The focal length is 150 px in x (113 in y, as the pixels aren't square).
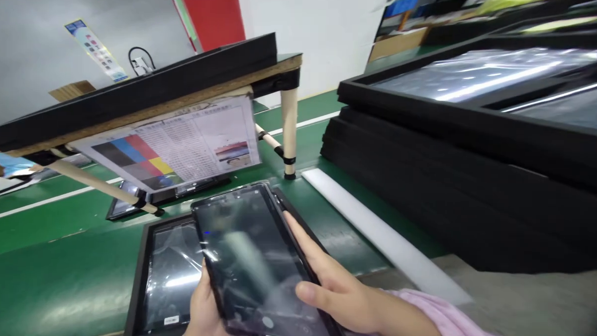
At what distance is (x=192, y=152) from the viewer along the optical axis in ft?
0.859

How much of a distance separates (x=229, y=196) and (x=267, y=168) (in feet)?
1.277

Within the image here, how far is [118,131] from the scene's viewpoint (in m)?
0.151

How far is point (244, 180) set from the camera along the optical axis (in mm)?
559

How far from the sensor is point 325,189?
1.631 feet

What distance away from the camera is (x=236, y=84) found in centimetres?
21.2

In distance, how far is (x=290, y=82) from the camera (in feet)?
0.856

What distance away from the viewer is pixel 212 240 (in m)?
0.218

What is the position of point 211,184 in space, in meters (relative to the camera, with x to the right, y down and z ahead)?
(-0.289, 0.079, 0.482)

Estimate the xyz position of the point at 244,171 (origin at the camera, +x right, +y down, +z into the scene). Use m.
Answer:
(-0.192, 0.019, 0.566)

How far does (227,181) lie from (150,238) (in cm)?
33.3

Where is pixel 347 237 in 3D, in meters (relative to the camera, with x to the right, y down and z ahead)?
(0.099, 0.209, 0.433)

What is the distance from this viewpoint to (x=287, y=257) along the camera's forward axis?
20.1 centimetres

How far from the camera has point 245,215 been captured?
216 millimetres

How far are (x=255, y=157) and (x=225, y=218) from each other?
20.2 cm

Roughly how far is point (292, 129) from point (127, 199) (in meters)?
0.491
